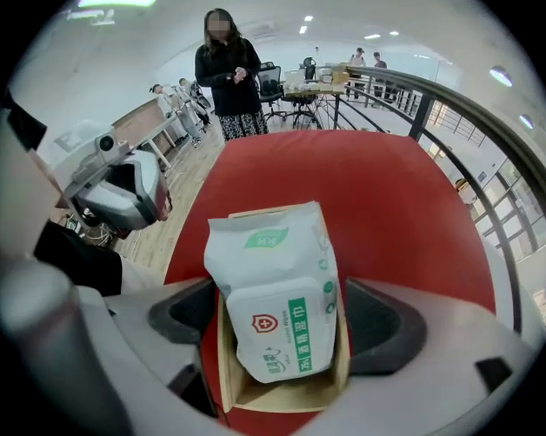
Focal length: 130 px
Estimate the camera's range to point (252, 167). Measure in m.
About 0.36 m.
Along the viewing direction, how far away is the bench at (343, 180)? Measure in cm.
It's 28 cm away.
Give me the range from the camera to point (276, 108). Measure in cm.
256 cm from the camera.
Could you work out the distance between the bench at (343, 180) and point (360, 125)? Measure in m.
Close to 2.78 m.
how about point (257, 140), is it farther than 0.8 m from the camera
No.
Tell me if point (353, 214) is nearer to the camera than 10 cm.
No.
